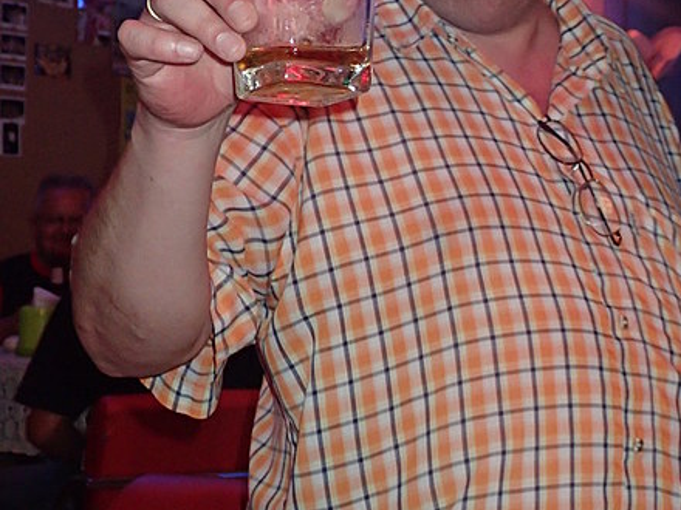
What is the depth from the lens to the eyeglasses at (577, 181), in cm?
127.7
